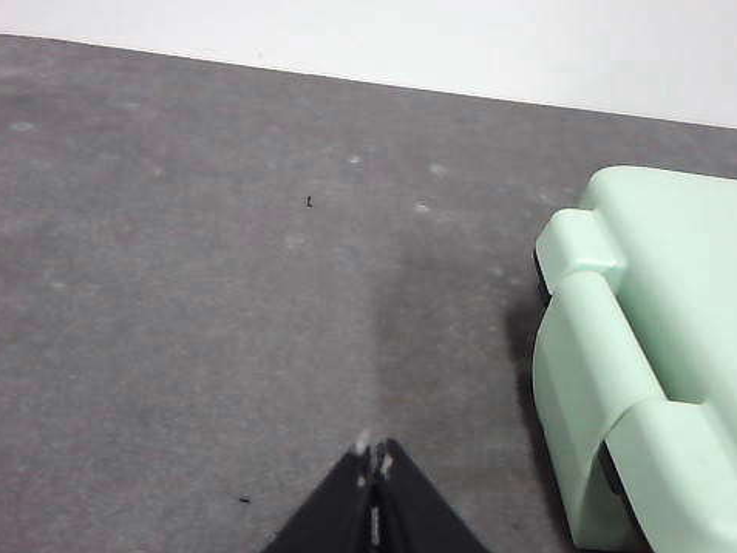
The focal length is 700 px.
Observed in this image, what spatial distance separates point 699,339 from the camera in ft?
0.736

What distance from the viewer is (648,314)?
0.250 metres

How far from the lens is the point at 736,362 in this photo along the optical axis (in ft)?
0.699

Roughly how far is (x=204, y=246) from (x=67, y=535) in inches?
7.60

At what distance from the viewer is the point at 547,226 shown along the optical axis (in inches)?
12.24

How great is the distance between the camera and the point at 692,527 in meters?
0.175

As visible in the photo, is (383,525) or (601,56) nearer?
(383,525)

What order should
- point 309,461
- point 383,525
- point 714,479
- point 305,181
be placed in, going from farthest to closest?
point 305,181, point 309,461, point 714,479, point 383,525

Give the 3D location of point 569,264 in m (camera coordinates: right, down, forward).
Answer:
(0.080, -0.005, 0.280)

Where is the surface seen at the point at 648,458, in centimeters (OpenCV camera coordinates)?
(7.8, 5.1, 19.5)

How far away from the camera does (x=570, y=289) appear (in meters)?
0.270

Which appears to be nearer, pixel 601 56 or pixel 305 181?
pixel 305 181

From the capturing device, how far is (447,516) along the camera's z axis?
91 millimetres

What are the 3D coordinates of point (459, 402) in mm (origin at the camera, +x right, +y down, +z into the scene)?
(41, 56, 311)

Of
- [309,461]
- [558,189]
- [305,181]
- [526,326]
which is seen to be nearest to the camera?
[309,461]

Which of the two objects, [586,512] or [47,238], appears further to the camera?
[47,238]

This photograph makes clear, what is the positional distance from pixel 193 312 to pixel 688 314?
0.220m

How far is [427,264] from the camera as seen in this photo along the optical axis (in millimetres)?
410

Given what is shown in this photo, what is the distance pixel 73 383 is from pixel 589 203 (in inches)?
9.43

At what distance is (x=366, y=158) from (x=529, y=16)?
0.848ft

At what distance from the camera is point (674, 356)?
228 millimetres

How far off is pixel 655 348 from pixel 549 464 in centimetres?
7.4
